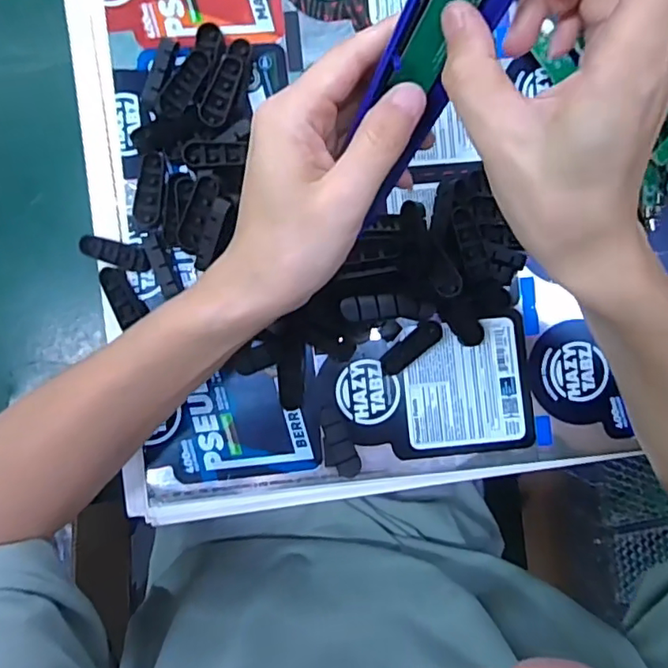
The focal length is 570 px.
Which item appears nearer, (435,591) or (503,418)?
(503,418)

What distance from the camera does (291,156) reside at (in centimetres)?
24.1

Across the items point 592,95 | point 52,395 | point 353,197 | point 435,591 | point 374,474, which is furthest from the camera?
point 435,591

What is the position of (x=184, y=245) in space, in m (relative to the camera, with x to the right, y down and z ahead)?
(-0.095, -0.057, 0.363)

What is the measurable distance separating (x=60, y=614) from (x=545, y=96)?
1.187ft

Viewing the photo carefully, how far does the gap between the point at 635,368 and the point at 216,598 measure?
0.320 meters

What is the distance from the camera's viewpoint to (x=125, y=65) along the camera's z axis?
0.377 m

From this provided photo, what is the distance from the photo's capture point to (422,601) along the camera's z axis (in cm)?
42.0

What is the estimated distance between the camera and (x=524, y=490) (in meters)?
0.898

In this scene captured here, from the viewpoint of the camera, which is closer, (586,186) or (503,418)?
(586,186)

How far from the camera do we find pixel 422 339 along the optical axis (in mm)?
381

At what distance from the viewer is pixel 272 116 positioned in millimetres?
240

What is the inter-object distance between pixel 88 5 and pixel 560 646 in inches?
20.21

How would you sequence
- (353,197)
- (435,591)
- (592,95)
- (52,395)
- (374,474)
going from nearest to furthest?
1. (592,95)
2. (353,197)
3. (52,395)
4. (374,474)
5. (435,591)

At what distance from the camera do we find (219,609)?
400 mm

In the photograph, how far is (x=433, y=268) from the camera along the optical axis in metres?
0.364

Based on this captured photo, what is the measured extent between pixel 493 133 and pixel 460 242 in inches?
5.60

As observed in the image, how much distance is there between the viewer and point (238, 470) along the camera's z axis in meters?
0.378

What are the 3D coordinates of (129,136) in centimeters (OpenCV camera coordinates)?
(-13.7, -13.2, 38.1)

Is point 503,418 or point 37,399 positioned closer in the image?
point 37,399

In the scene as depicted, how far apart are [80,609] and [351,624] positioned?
17.7 cm

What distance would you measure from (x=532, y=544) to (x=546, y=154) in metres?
0.825

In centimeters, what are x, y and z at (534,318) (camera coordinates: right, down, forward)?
(13.8, -1.1, 39.3)
